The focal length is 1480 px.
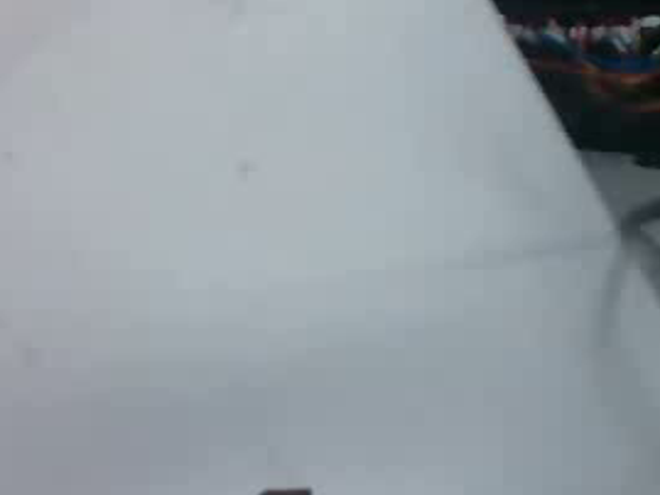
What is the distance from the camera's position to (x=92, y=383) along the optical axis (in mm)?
332

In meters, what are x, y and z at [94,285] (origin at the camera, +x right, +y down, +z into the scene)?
(-0.053, 0.009, 0.335)

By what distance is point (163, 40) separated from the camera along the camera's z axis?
34.1 cm

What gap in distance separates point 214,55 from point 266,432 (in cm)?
8.7

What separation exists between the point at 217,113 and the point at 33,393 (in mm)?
75

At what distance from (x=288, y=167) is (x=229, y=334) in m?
0.040

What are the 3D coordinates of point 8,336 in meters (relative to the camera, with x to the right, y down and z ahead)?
(-0.071, 0.020, 0.334)

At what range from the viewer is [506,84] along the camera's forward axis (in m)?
0.337

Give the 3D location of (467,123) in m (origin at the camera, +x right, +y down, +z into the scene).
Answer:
(0.031, -0.028, 0.337)

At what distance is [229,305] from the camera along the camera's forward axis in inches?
13.13

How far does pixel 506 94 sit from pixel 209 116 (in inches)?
2.67

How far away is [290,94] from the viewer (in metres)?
0.339

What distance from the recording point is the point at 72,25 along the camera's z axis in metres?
0.342

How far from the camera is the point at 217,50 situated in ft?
1.116

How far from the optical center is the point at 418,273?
0.333m

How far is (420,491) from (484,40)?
4.08 inches

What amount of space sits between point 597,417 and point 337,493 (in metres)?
0.060

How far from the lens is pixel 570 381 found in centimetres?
33.0
